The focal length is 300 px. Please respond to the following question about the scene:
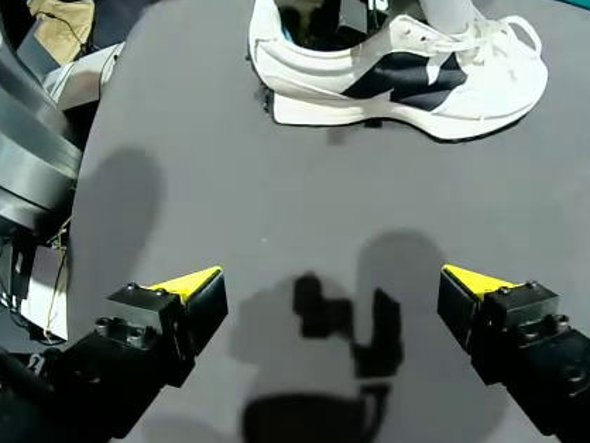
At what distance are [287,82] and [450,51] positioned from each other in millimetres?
131

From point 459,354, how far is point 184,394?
24.2cm

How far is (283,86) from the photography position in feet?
0.732

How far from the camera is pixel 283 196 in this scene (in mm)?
260

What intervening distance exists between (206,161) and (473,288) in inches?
10.10

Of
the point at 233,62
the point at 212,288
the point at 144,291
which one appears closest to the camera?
the point at 144,291

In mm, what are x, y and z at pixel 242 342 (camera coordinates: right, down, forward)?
(-46, 104, 238)

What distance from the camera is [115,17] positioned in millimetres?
1462

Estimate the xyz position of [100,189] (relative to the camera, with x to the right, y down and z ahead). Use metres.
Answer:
(-0.229, -0.025, 0.298)

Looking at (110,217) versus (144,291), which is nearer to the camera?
(144,291)

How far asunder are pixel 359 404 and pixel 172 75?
1.310 feet

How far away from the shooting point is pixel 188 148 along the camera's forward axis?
0.288 meters

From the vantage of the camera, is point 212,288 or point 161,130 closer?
point 212,288

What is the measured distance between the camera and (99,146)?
12.37 inches

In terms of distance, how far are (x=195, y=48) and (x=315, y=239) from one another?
0.933 ft

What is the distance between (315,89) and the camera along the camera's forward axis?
0.216 metres

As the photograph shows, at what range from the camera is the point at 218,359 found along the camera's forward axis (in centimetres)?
23.8

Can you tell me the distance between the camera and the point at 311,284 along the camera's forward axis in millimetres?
240

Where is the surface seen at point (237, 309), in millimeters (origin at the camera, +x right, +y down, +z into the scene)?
(-49, 76, 245)

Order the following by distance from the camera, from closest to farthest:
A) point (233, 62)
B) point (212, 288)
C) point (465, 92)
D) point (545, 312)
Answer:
point (545, 312) < point (212, 288) < point (465, 92) < point (233, 62)

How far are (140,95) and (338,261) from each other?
309 millimetres

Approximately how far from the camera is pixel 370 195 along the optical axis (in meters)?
0.247
